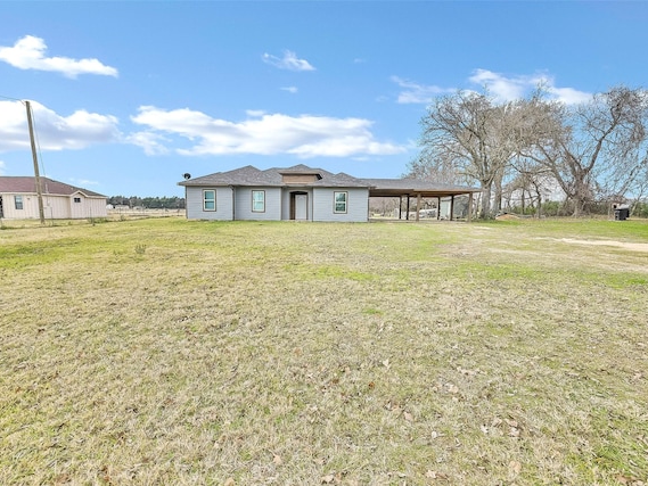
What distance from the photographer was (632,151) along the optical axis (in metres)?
26.7

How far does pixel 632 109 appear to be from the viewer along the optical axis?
26719 millimetres

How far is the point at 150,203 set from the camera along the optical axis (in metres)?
64.3

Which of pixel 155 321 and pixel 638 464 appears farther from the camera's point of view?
pixel 155 321

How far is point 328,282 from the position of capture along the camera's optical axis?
588 centimetres

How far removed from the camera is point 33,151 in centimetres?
1778

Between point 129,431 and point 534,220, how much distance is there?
33678mm

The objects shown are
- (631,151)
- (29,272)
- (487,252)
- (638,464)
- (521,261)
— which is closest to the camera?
(638,464)

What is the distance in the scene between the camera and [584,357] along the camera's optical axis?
3225mm

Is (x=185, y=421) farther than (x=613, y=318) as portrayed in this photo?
No

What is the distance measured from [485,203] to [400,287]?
24598mm

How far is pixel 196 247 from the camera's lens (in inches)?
383

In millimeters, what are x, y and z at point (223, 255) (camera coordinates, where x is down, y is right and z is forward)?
(326, -2588, 8452)

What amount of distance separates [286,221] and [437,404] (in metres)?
18.8

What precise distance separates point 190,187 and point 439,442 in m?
21.1

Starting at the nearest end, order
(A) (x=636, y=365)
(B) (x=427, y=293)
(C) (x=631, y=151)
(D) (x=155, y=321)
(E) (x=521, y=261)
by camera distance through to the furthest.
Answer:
(A) (x=636, y=365) < (D) (x=155, y=321) < (B) (x=427, y=293) < (E) (x=521, y=261) < (C) (x=631, y=151)

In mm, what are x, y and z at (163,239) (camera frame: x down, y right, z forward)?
(-116, -5552, 11321)

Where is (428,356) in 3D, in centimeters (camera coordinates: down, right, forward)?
(113, 104, 322)

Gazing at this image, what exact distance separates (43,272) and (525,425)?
7.96 meters

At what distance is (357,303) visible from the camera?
4.78 meters

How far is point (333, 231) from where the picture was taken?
1497 cm

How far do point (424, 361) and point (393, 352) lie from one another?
0.31 meters

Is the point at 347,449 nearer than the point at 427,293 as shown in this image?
Yes
